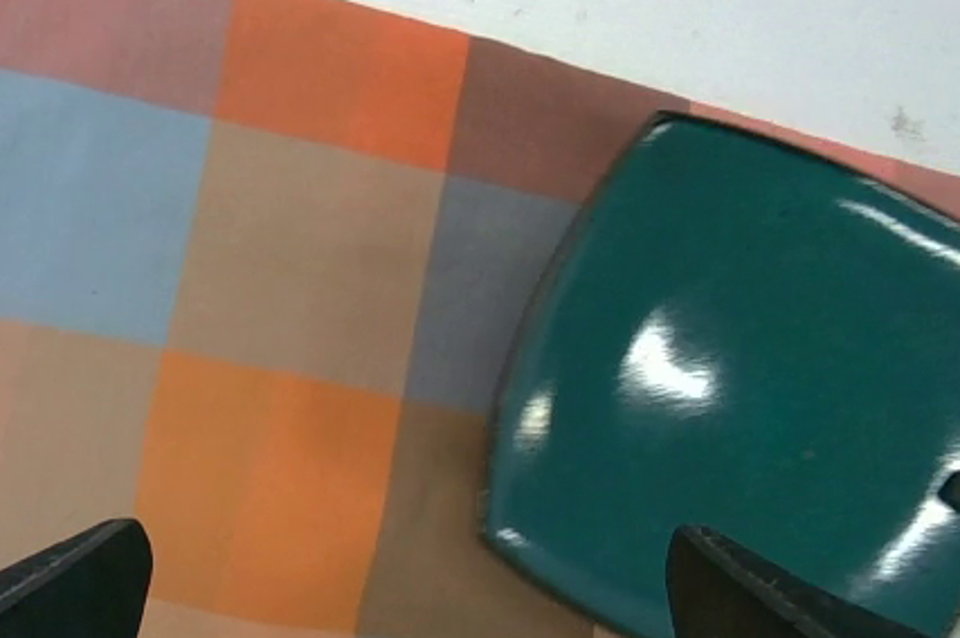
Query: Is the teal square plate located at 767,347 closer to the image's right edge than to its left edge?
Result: yes
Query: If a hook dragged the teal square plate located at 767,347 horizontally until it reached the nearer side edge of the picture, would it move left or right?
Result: right
